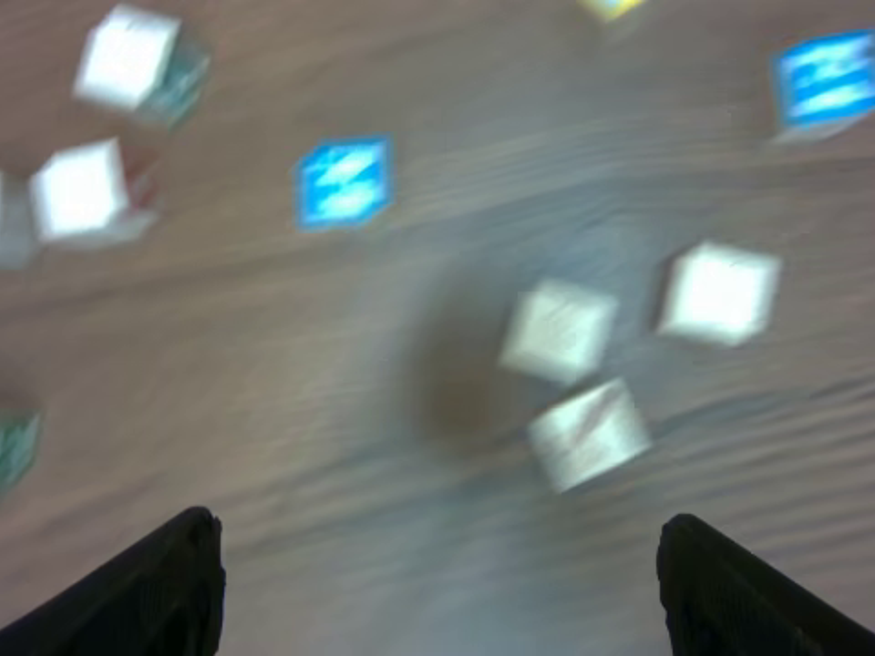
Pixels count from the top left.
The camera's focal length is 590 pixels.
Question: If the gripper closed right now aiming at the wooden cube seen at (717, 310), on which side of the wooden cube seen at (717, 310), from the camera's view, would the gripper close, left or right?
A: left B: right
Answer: A

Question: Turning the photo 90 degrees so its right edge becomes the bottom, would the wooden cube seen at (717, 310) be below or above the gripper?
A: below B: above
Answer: A

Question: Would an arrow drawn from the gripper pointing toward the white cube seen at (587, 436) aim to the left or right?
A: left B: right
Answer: B

